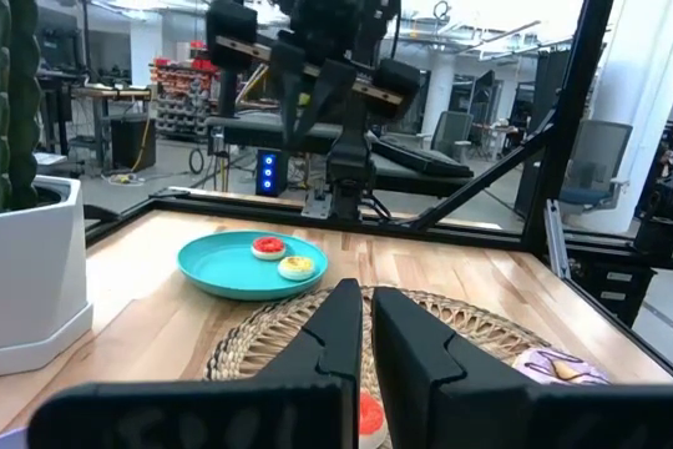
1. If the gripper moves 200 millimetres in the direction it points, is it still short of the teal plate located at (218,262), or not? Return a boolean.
true
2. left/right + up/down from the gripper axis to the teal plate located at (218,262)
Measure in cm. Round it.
left by 14 centimetres / down by 14 centimetres
